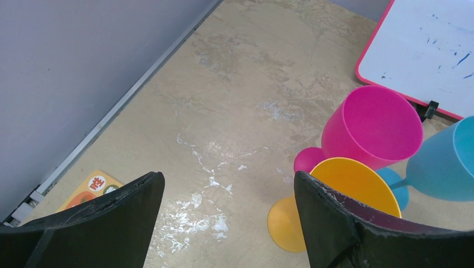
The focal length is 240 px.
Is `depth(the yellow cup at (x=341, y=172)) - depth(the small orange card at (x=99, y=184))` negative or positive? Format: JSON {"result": "negative"}
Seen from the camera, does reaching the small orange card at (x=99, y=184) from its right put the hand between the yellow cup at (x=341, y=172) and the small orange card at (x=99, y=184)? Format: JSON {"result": "yes"}
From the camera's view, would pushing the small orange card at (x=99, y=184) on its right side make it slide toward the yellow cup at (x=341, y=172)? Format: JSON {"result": "no"}
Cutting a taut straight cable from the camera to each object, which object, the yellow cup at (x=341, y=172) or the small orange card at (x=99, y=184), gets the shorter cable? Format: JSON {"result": "the yellow cup"}
